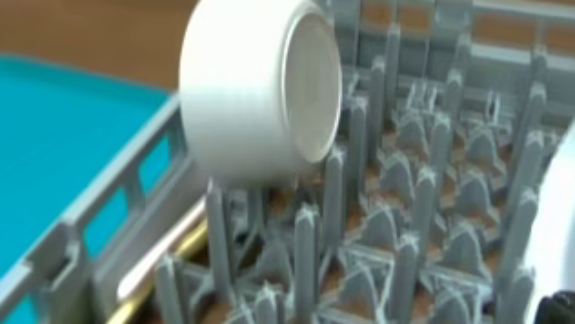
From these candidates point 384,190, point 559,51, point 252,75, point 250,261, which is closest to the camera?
point 252,75

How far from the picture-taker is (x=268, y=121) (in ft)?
0.938

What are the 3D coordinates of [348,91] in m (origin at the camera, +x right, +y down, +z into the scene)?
(0.054, -0.063, 0.529)

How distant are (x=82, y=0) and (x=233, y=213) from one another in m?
0.469

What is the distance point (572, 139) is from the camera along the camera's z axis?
0.368 metres

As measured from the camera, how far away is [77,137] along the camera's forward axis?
1.658 feet

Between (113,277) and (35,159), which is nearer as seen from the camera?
(113,277)

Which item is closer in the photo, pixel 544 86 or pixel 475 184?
pixel 475 184

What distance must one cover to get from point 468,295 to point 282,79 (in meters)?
0.177

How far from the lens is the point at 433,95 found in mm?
521

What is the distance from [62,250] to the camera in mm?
295

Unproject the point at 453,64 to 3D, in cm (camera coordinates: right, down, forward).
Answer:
(14.1, -8.4, 50.5)

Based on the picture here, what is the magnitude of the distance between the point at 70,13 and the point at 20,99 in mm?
201

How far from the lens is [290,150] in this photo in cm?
29.9

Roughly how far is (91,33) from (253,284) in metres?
0.424

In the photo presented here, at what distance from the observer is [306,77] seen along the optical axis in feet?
1.020

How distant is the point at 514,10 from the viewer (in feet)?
1.532

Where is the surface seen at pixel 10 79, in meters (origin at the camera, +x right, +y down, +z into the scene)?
(-0.283, -0.084, 0.581)

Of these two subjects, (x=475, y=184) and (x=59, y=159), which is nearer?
(x=475, y=184)

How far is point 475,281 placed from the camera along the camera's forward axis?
1.217ft

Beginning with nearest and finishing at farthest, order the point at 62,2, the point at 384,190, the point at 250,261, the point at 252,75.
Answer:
the point at 252,75 < the point at 250,261 < the point at 384,190 < the point at 62,2

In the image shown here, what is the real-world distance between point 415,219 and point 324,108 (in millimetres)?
112

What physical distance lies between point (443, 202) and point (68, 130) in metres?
0.321
